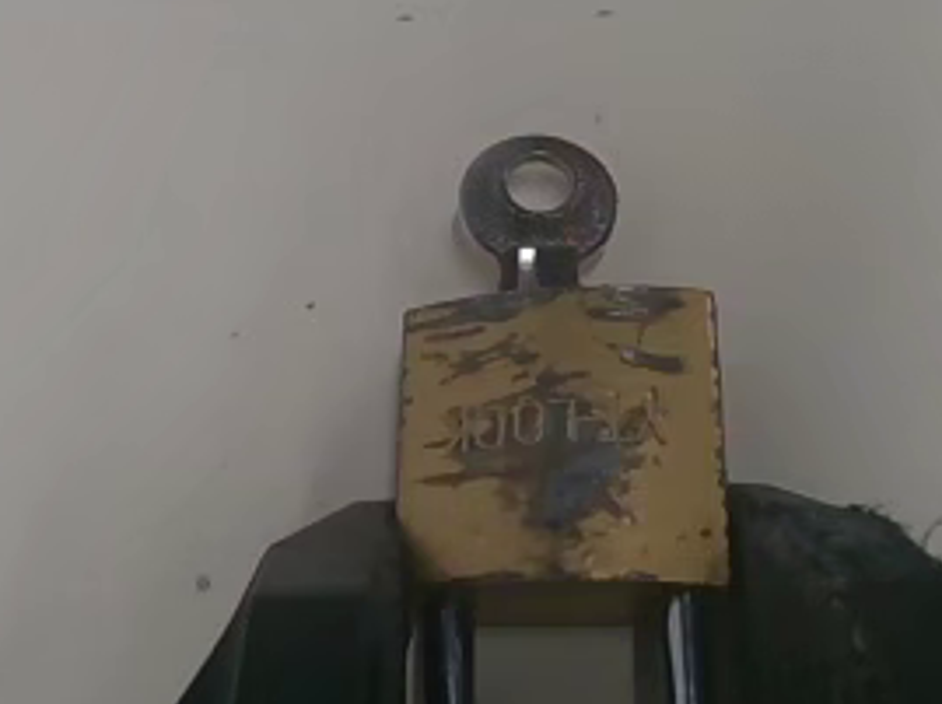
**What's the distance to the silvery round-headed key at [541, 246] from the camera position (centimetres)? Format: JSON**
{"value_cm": 10.5}

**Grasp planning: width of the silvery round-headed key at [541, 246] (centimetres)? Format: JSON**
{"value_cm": 1.2}

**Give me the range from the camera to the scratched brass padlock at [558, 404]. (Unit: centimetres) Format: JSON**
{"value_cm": 9.6}

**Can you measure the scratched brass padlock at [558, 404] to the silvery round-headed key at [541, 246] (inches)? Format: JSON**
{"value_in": 0.6}

